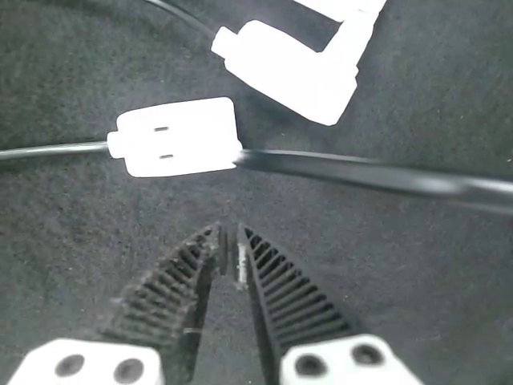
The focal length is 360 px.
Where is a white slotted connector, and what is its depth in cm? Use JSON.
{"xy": [176, 138], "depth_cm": 15.1}
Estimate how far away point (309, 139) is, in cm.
17.1
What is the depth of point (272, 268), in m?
0.11
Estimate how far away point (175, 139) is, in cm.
15.2
